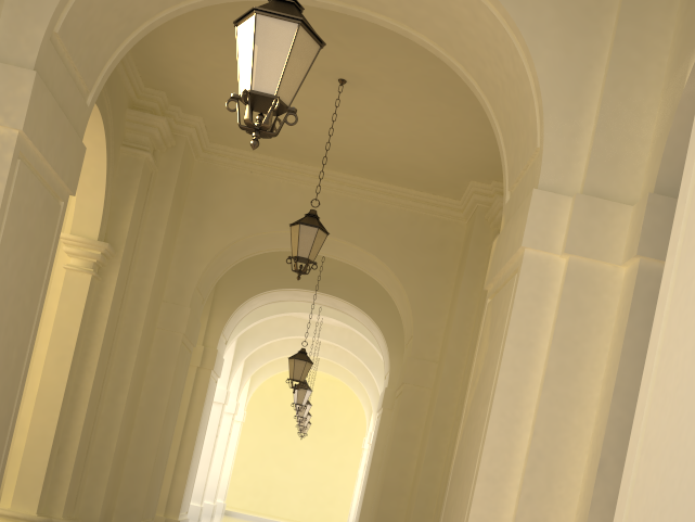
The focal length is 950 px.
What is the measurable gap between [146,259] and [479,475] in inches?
352

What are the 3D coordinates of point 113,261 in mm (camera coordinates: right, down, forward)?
(-3260, 18, 13559)

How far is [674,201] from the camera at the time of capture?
21.3ft

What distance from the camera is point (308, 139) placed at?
47.8 feet

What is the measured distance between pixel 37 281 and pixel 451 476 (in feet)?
12.1

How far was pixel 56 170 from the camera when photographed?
7.70 m

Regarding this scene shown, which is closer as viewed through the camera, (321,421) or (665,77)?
(665,77)

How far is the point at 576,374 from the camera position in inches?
257

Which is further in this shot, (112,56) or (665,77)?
(112,56)

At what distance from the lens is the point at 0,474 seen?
299 inches

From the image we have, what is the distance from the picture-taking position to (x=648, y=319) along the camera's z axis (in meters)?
6.34

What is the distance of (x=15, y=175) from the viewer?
6.96 meters

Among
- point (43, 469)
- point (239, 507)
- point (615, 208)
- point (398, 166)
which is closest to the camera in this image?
point (615, 208)

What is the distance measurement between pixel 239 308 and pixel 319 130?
22.2ft

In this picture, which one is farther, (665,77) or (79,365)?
(79,365)

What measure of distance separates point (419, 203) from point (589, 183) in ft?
29.0

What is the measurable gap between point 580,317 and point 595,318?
0.11 metres

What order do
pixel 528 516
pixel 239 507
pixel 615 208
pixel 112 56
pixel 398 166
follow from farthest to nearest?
1. pixel 239 507
2. pixel 398 166
3. pixel 112 56
4. pixel 615 208
5. pixel 528 516

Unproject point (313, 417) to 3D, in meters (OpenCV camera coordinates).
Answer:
(-1.49, 6.77, 41.27)

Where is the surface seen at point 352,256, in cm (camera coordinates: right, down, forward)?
(9, -6, 1634)

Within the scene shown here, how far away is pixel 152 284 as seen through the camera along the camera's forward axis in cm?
1429

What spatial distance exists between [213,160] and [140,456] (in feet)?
15.8

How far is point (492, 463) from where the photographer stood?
6.47 meters
